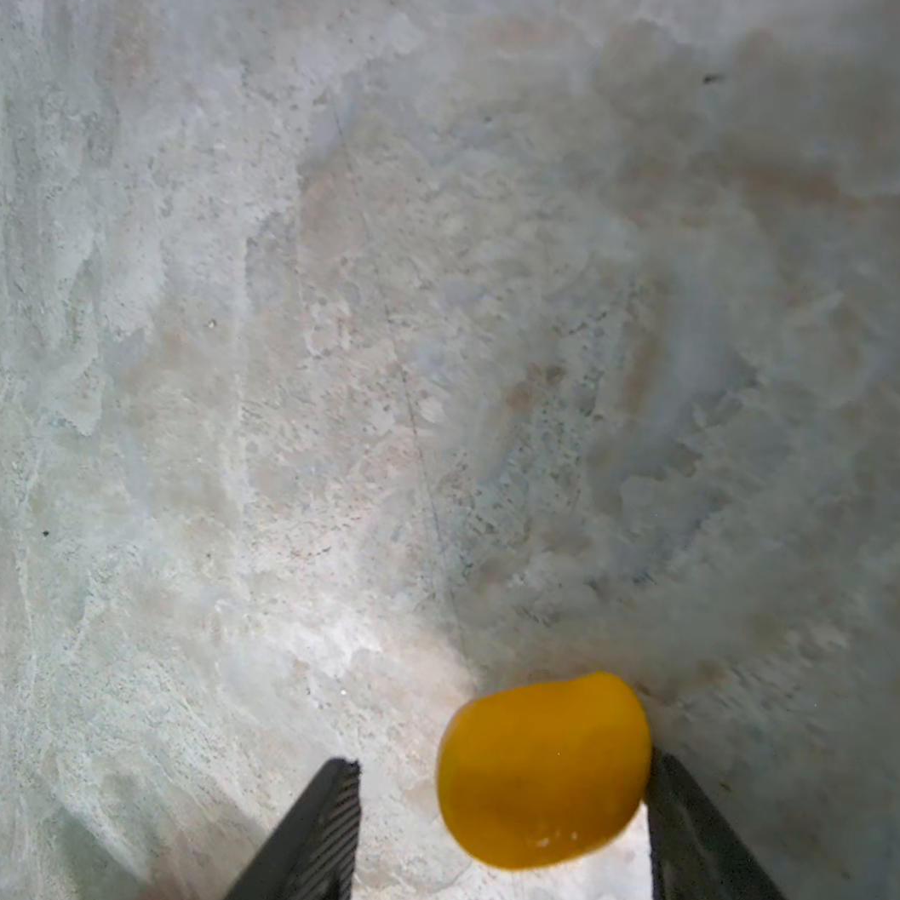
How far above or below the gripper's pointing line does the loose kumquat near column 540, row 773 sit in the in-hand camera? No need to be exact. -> Up: 1 centimeter.
